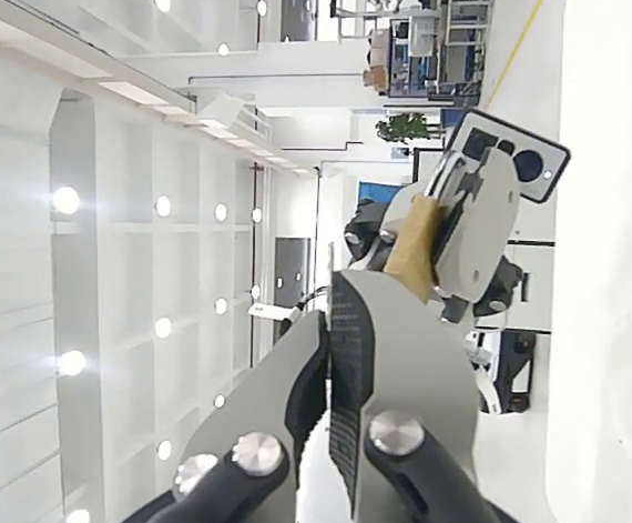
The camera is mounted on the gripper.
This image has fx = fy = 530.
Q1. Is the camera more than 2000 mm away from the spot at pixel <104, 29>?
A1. yep

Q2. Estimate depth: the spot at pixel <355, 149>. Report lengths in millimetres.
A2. 6664 mm

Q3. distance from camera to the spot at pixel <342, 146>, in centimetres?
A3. 668.1 cm

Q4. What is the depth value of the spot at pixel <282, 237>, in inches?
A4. 268.5 in

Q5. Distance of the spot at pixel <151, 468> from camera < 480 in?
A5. yep

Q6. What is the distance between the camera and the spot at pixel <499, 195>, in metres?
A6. 0.213 m

